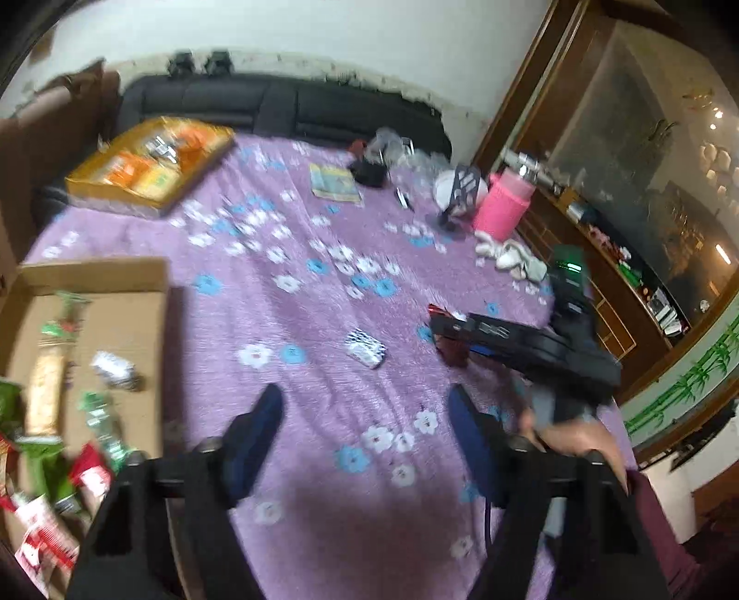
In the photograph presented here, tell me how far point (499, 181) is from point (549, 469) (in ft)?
1.689

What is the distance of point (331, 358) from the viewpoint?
0.775 ft

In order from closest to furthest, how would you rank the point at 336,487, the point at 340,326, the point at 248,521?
the point at 248,521
the point at 336,487
the point at 340,326

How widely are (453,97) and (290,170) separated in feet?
5.062

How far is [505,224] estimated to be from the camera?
46.8 centimetres

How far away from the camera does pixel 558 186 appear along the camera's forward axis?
1070mm

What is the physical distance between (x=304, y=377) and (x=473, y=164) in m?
1.726

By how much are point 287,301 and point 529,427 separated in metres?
0.231

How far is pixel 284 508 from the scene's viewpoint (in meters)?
0.147

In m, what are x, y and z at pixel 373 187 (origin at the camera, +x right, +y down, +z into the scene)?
(0.014, -0.231, 0.493)

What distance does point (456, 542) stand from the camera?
158 millimetres

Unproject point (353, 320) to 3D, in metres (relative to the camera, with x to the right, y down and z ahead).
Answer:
(-0.013, 0.007, 0.270)

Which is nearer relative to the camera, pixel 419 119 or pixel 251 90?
pixel 251 90

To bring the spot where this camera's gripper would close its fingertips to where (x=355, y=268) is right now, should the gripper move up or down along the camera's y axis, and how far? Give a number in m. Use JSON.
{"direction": "up", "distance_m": 0.084}

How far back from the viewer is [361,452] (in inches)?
7.55

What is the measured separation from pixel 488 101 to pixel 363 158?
1.625 meters

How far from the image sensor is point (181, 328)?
20.3cm

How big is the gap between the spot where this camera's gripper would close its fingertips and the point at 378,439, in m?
0.097

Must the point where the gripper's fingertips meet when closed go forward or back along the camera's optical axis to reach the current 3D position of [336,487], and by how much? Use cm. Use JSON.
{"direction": "forward", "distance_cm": 3.8}

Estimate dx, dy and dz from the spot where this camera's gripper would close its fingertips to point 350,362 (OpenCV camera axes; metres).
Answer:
(-0.014, 0.008, 0.110)

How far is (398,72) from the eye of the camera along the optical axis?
3.858 feet

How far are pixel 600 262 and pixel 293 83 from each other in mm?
1531

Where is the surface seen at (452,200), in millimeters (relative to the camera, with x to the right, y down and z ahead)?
(146, -189, 440)

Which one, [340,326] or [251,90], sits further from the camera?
[251,90]

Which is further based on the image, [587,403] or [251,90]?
[251,90]

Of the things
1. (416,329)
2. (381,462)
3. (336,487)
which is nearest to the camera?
(336,487)

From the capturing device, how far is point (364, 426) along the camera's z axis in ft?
0.678
